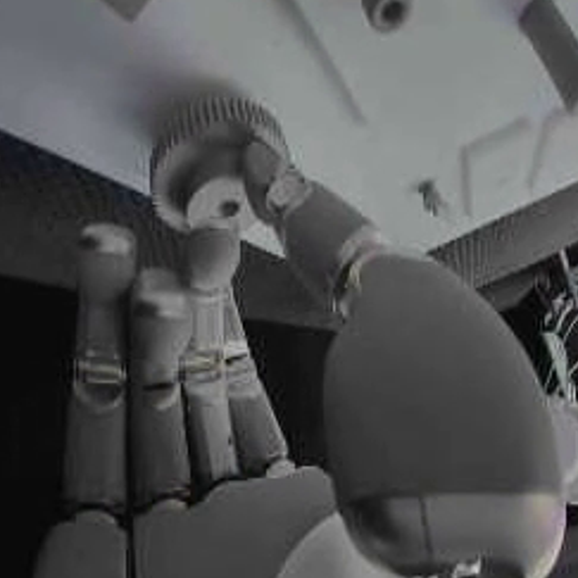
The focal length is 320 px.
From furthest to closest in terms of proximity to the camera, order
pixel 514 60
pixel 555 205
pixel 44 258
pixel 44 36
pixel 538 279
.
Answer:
pixel 538 279 → pixel 555 205 → pixel 44 258 → pixel 514 60 → pixel 44 36

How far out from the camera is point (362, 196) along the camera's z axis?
0.214 m

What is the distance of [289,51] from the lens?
10.7 cm

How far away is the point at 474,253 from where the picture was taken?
0.415 meters

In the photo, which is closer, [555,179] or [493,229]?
[555,179]

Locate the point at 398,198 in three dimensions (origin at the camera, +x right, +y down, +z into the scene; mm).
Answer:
(82, -54, 227)

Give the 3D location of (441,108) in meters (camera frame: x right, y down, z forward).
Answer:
(0.075, -0.072, 0.138)

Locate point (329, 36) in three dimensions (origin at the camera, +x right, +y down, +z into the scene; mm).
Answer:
(13, -66, 92)

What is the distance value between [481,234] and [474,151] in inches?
8.29

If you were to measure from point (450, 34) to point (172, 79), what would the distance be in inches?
4.14

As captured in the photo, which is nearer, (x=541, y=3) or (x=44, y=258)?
(x=541, y=3)

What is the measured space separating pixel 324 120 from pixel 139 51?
3.39 inches

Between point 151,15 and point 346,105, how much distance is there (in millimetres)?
89

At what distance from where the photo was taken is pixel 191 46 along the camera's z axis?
9.7 cm

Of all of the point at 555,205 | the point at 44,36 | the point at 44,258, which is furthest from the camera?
the point at 555,205

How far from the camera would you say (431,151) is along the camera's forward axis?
0.177m

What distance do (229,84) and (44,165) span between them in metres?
0.098

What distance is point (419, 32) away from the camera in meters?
0.094

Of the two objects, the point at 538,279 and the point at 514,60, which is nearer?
the point at 514,60

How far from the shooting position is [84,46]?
83mm

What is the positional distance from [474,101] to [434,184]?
77 mm

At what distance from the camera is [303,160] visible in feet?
0.554

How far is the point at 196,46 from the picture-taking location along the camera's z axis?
9.7 centimetres
